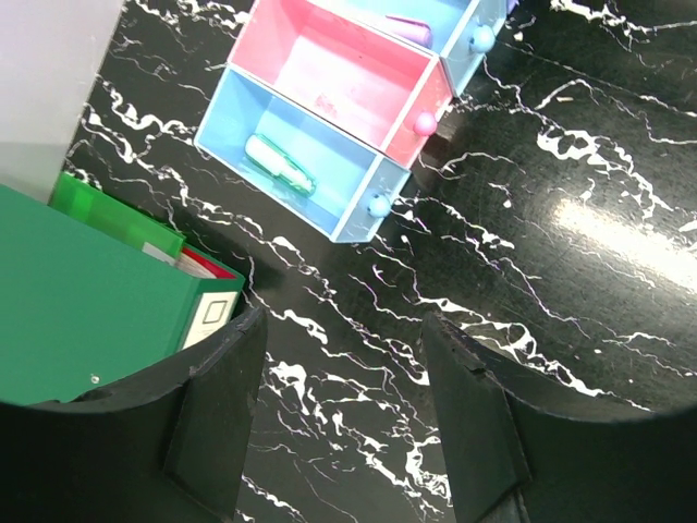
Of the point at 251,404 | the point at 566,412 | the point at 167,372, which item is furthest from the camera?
the point at 251,404

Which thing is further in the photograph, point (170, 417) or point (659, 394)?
point (659, 394)

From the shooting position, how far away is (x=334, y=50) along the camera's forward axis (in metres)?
0.396

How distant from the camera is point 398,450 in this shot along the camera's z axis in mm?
380

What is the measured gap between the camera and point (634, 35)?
0.314 m

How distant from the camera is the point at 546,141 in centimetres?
33.6

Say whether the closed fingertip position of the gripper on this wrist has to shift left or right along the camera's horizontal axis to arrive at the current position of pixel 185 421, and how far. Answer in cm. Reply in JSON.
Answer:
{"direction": "left", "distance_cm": 2.9}

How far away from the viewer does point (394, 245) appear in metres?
0.381

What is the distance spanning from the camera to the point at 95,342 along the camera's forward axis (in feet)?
1.272

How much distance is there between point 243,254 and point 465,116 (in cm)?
25.2

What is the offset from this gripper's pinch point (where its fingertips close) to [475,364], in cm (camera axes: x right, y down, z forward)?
(3.1, 0.4, -5.1)

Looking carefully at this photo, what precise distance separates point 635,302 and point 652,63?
0.579ft

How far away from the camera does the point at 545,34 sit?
0.336 meters

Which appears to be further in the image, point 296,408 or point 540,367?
point 296,408

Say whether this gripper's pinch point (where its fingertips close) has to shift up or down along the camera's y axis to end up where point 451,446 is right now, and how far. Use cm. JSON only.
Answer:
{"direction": "down", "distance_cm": 3.0}

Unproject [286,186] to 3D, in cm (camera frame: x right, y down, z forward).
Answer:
(-6.0, -7.5, 40.4)

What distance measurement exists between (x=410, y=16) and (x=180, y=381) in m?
0.388

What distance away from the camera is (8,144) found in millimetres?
480

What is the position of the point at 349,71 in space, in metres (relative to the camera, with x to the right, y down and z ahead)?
(-0.001, -0.179, 0.391)

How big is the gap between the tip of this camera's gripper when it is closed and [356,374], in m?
0.259

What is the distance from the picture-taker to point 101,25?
0.498m

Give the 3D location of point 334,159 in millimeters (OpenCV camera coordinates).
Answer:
(-14, -99, 398)

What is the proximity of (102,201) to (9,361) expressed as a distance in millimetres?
200

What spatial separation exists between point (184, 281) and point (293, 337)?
116 mm

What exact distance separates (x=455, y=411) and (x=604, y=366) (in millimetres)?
270

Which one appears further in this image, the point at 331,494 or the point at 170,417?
the point at 331,494

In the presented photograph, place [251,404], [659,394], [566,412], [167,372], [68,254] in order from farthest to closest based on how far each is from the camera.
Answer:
1. [68,254]
2. [659,394]
3. [251,404]
4. [167,372]
5. [566,412]
